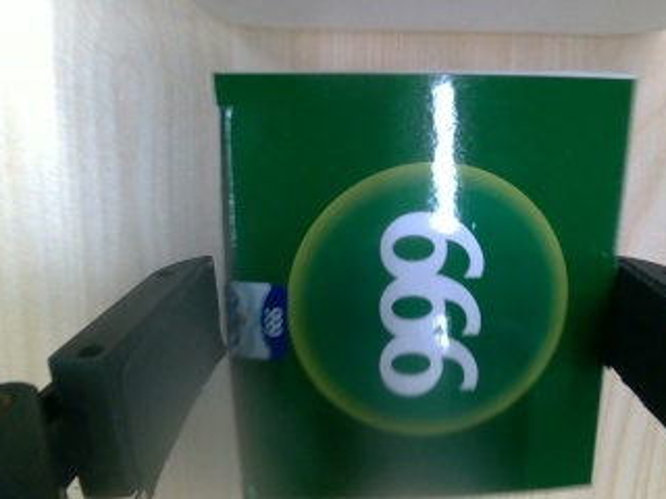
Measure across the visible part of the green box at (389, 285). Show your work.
Actual size ≈ 6.8 cm
Opposite edges: (229, 285), (610, 285)
Apparent size = 610 − 229 = 381 px
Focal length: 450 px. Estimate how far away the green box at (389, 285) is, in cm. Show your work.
Depth = focal length × actual size ÷ apparent size = 450 × 6.8 ÷ 381 = 8.0 cm
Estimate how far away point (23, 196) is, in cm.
15.3
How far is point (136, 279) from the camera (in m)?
0.161
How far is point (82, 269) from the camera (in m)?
0.160
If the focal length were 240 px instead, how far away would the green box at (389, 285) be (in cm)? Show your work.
Depth = focal length × actual size ÷ apparent size = 240 × 6.8 ÷ 381 = 4.3 cm
